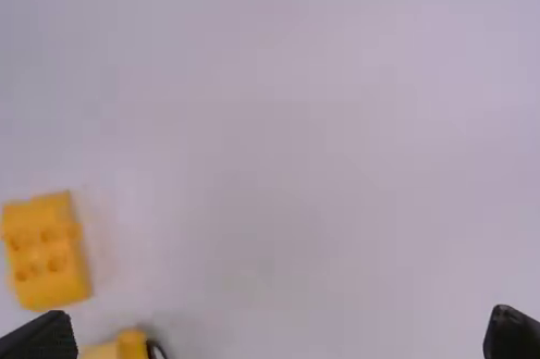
Is the studded brick located at (47, 251) positioned less than 7 centimetres from the arm's fingertips?
no
